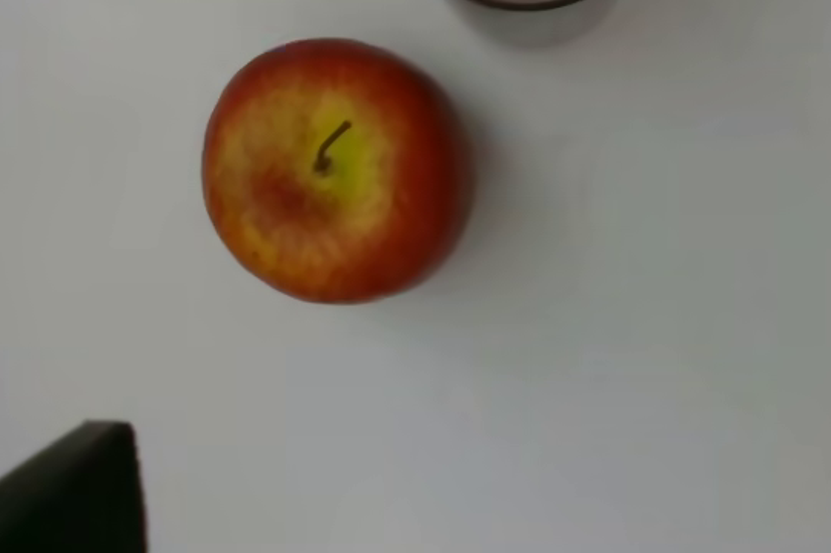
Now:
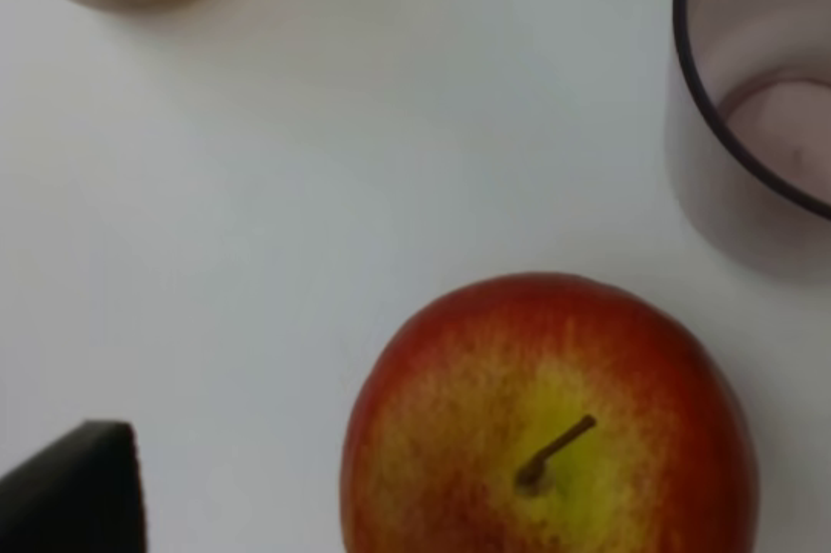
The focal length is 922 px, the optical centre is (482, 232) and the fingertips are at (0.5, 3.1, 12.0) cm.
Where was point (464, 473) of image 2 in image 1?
[278, 163]
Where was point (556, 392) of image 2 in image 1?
[334, 112]
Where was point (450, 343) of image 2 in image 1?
[265, 82]
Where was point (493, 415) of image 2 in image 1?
[296, 127]
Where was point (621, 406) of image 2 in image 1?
[373, 119]
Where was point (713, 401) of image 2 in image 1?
[433, 114]
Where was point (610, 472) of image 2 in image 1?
[366, 158]
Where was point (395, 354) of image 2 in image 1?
[232, 90]
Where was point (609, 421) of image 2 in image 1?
[365, 128]
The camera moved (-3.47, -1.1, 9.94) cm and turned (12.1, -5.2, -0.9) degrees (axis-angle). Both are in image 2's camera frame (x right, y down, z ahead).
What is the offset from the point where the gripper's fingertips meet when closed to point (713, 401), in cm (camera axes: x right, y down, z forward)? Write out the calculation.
Same point in image 1: (433, 114)
Lens distortion: small
Without the rotation = (433, 114) rotated by (-12.1, 5.2, 0.9) degrees = (517, 310)
Shift in x = 517 - 713 = -196 px
Pixels from centre = 517 - 482 = 35 px
Depth = (focal length · move right - pixels from centre · move ahead) / shift = (922 · (-3.47) - 35 · 9.94) / (-196) = (-3199.34 - 347.9) / (-196) = -3547.24 / (-196) = 18.1 cm
Right of the camera = (x - centre x) · depth / focal length = (713 - 482) · 18.1 / 922 = 4.5 cm
Down from the camera = (y - centre y) · depth / focal length = (401 - 232) · 18.1 / 922 = 3.3 cm
Offset = (right, down, depth) - fingertips = (4.5, 3.3, 18.1) - (0.5, 3.1, 12.0) = (4.0, 0.2, 6.1) cm
Would closing now pinch that exact spot? no
